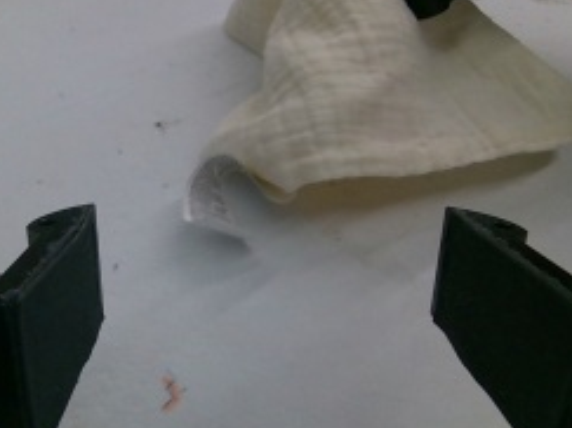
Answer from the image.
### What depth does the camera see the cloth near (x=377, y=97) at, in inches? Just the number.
8.3

